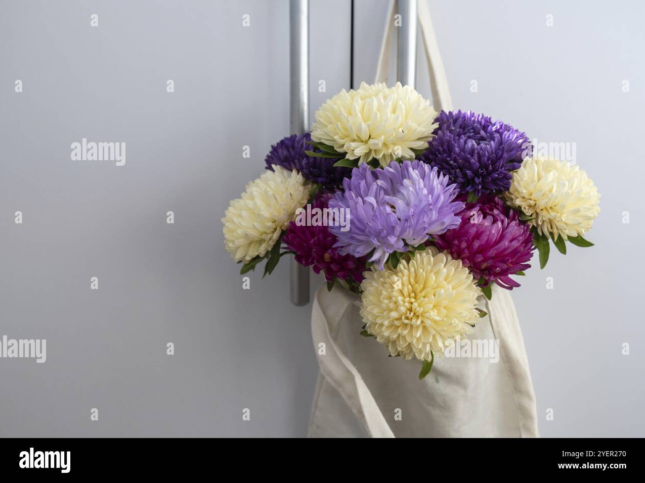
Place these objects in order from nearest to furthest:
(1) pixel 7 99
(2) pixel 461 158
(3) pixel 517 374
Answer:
(2) pixel 461 158, (3) pixel 517 374, (1) pixel 7 99

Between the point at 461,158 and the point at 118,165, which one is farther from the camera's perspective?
the point at 118,165

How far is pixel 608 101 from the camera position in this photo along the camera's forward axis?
550 mm

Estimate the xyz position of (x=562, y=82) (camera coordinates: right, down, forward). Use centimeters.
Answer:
(29, -19, 55)

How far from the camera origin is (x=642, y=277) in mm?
571

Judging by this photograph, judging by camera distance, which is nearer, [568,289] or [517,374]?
[517,374]

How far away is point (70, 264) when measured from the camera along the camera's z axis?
0.59 meters

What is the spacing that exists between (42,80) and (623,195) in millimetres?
729

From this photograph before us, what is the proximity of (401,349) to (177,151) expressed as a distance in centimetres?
37

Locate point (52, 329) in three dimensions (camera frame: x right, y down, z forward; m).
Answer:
(-0.35, 0.12, 0.60)

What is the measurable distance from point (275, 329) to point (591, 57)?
508mm

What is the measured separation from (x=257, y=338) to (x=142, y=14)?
424 millimetres

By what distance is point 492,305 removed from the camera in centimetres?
46

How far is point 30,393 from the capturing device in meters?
0.61

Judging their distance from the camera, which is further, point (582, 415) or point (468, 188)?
point (582, 415)

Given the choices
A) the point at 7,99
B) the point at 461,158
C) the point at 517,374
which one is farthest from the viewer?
the point at 7,99

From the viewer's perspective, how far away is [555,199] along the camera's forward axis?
392 millimetres

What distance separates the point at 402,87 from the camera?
0.47 m

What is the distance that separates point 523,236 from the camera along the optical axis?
386mm

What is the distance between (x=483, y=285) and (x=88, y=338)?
0.50 metres

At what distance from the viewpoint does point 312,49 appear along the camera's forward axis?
554mm

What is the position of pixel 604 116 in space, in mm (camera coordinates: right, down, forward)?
(339, -150, 553)
